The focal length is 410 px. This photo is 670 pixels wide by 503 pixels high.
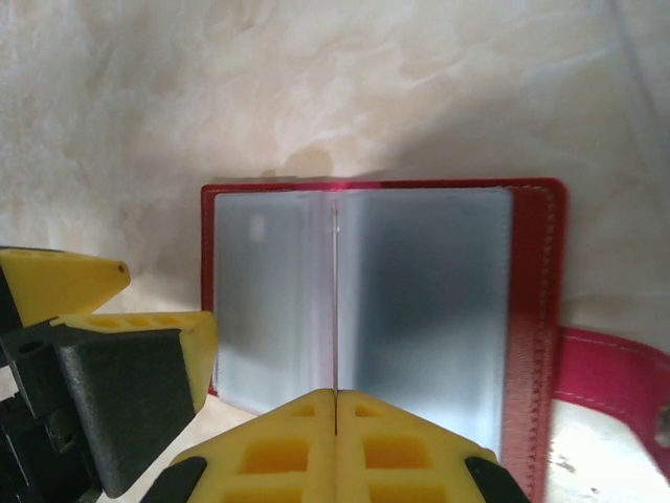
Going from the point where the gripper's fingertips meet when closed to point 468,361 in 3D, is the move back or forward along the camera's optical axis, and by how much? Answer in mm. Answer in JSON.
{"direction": "forward", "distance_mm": 34}

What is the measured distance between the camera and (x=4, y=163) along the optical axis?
0.392 m

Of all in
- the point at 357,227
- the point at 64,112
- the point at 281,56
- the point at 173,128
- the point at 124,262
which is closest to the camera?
the point at 357,227

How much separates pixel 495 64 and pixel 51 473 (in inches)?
7.18

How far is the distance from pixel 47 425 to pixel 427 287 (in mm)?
121

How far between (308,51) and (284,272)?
89 mm

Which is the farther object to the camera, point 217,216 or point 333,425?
point 217,216

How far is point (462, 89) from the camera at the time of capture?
0.128 meters

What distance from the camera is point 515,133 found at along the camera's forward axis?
0.120 metres

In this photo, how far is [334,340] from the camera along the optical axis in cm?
15.5

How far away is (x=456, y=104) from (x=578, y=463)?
0.112 m

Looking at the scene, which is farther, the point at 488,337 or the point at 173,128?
the point at 173,128

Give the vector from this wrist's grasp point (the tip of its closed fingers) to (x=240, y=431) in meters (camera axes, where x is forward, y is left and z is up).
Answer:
(-0.021, 0.017, 0.005)

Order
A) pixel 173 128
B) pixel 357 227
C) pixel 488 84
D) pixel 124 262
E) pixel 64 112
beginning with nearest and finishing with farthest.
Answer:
pixel 488 84
pixel 357 227
pixel 173 128
pixel 124 262
pixel 64 112

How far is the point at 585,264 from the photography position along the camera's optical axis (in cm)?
11.2

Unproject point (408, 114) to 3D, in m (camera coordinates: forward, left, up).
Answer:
(0.140, -0.025, 0.048)

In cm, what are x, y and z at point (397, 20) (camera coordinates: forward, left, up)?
(14.0, -2.1, 8.0)

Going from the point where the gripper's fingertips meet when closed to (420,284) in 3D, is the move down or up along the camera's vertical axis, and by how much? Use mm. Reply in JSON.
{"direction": "up", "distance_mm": 26}

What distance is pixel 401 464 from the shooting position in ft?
0.237

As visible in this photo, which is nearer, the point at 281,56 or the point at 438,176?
the point at 438,176

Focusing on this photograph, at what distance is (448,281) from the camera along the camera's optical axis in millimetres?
129

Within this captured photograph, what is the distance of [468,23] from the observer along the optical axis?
0.125 metres

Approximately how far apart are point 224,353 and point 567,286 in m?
0.147

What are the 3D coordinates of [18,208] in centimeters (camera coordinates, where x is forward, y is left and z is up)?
(37.9, 29.5, 4.5)

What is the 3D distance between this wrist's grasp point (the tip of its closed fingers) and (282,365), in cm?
8.2

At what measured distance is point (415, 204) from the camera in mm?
135

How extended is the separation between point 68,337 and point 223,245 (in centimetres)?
8.0
